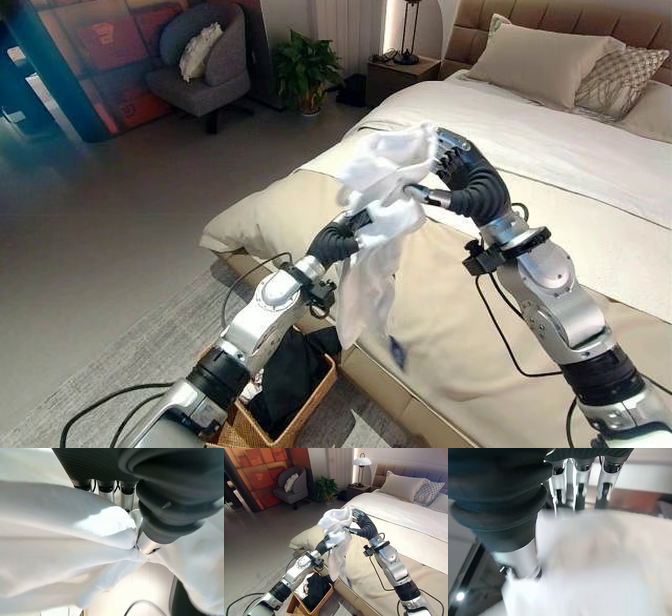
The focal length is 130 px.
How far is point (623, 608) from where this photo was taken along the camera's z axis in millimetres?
139

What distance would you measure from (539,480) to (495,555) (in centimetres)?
5.6

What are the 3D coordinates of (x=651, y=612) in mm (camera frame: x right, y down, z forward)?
(97, 85, 139)

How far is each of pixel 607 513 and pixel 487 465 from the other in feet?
0.493

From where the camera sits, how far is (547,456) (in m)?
0.094

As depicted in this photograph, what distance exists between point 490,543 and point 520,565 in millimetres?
35

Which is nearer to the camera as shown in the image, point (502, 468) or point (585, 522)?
point (502, 468)

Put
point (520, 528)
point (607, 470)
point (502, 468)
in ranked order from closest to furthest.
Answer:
1. point (502, 468)
2. point (520, 528)
3. point (607, 470)

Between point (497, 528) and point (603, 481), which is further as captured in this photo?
point (603, 481)

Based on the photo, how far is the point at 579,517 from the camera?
17.2cm

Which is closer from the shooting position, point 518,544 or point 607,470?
point 518,544

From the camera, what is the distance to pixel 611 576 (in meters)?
0.150

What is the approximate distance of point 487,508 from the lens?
0.180 ft

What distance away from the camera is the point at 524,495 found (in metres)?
0.061

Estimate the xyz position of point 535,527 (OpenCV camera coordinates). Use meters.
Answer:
(-0.016, -0.003, 0.086)

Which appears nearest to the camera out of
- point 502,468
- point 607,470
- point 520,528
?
point 502,468

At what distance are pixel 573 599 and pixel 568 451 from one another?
0.437 feet

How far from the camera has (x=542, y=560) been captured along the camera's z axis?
14.5cm

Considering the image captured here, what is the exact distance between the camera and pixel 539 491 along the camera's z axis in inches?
2.75

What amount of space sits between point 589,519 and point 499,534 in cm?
11.8

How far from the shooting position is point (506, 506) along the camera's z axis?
57 mm

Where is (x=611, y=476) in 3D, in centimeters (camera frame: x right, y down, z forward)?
(5.5, -6.0, 14.4)

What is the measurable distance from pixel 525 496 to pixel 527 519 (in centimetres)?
1.1
